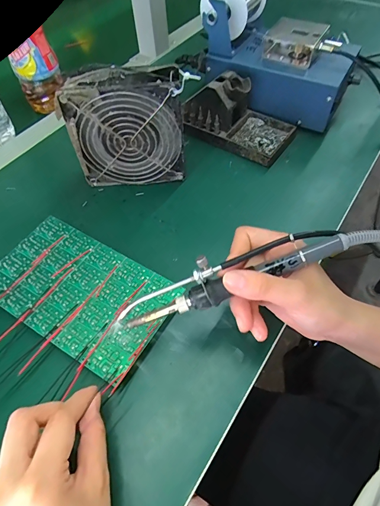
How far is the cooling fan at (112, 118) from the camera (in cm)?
37.0
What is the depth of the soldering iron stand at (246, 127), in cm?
42.7
